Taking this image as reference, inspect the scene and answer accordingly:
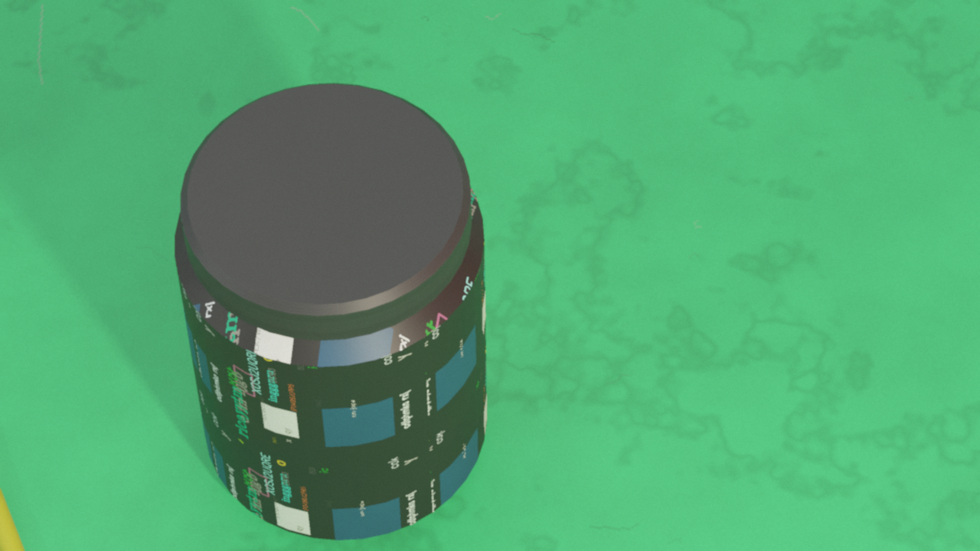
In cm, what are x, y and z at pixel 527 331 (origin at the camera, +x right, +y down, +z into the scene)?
(1.1, 1.7, 82.4)

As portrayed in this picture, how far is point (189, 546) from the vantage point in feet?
2.57

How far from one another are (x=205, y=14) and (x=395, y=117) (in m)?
0.19

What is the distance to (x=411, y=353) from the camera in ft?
2.34

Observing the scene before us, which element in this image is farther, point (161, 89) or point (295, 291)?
point (161, 89)

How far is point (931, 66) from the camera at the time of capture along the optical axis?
2.892ft

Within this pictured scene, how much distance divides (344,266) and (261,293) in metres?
0.02

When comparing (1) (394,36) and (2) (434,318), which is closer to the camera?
(2) (434,318)

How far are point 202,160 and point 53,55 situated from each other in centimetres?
18.4

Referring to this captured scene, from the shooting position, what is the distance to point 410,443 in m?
0.75

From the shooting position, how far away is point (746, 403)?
809mm

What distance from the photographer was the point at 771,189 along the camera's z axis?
0.85m

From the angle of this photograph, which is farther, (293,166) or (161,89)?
(161,89)

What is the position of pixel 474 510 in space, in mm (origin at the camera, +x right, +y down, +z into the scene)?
(-4, 66, 789)

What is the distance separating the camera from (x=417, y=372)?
0.72 meters

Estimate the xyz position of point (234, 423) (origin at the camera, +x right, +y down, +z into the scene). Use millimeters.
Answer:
(-68, 39, 746)

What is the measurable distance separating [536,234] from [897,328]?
11.1cm

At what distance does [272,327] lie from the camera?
0.70 m

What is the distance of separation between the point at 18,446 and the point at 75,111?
0.12 m

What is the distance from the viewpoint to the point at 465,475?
785 mm
